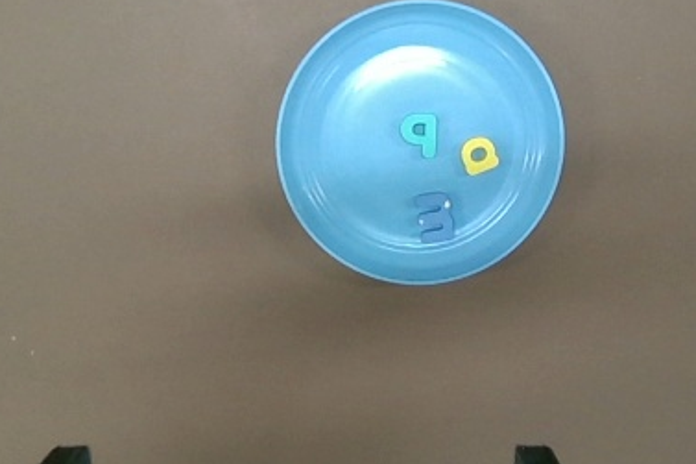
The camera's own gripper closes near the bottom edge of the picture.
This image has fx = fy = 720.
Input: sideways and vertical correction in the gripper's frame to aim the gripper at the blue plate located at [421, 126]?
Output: Right 6.0 cm; up 7.7 cm
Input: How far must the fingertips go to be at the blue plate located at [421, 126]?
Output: About 36.4 cm
